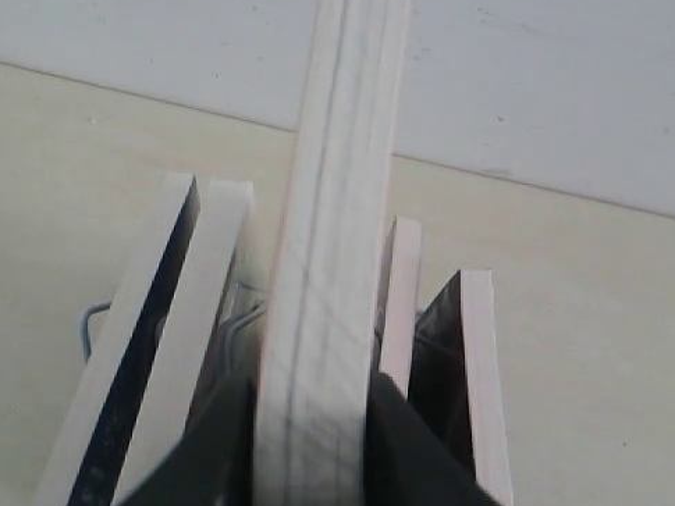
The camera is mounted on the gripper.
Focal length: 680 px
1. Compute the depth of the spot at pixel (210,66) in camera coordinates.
49.3 cm
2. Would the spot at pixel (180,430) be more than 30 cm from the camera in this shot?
No
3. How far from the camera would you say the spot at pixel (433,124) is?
48.6 cm
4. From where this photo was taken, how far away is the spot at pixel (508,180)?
52.2 cm
